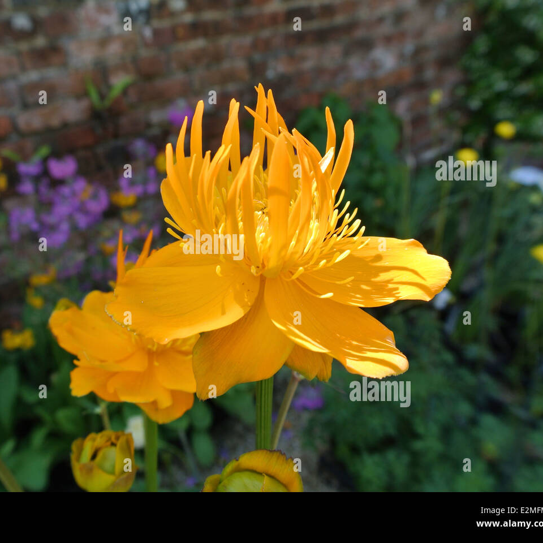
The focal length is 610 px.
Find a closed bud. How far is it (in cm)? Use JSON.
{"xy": [257, 474], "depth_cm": 11.9}
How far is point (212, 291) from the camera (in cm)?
15.2
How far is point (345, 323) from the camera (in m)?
0.149
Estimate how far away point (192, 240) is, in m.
0.144
